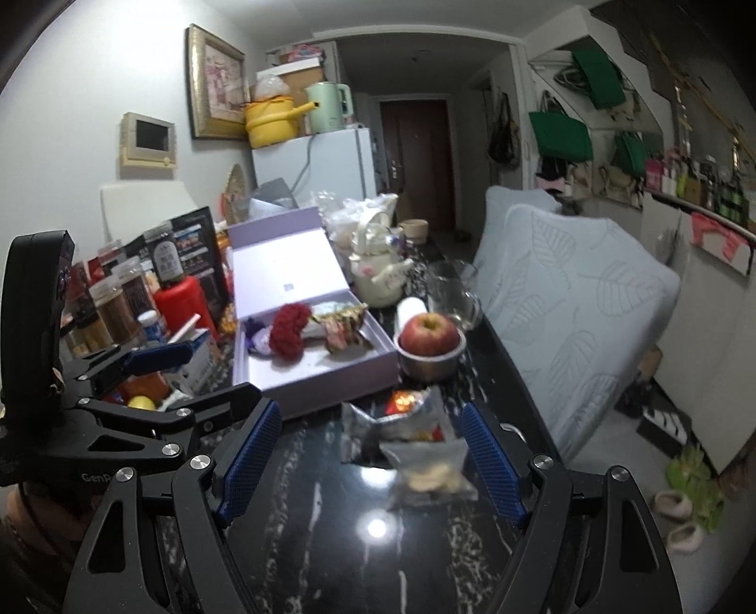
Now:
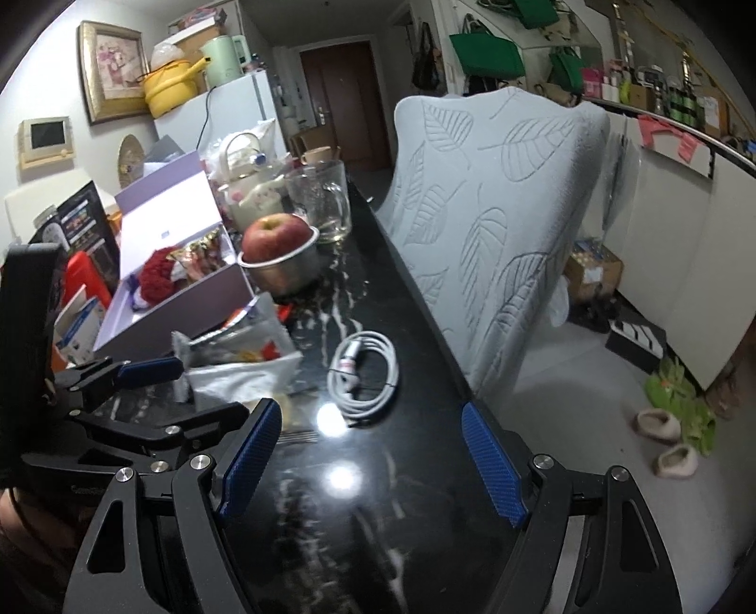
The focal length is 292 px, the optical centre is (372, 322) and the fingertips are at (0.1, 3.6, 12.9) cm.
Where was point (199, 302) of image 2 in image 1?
[356, 376]
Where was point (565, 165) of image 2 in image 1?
[645, 319]
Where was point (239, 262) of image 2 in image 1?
[399, 350]
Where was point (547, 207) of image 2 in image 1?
[626, 344]
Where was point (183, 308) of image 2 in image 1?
[340, 379]
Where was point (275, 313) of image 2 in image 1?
[440, 404]
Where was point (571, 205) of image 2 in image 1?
[642, 347]
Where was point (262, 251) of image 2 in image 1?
[426, 348]
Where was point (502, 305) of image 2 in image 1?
[579, 407]
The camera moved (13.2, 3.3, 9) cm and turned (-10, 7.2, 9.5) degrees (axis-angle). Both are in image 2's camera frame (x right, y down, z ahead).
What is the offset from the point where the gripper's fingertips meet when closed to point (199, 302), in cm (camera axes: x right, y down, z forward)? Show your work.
Same point in image 1: (356, 376)
Lens distortion: too large to triangulate
Estimated depth ≈ 28.4 cm
Right of the camera ≈ -19.2 cm
Down from the camera ≈ -2.3 cm
Offset = (right, down, depth) − fingertips = (-19.2, -2.3, 28.4) − (0.1, 3.6, 12.9) = (-19.3, -5.9, 15.5) cm
Is that point where the fingertips would close? no
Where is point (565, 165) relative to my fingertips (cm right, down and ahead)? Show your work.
Same point in image 1: (645, 319)
Lens distortion: too large to triangulate
Estimated depth ≈ 18.0 cm
Right of the camera ≈ 16.4 cm
Down from the camera ≈ -13.4 cm
Offset = (right, down, depth) − fingertips = (16.4, -13.4, 18.0) − (0.1, 3.6, 12.9) = (16.3, -17.0, 5.1) cm
Is that point where the fingertips would close? no
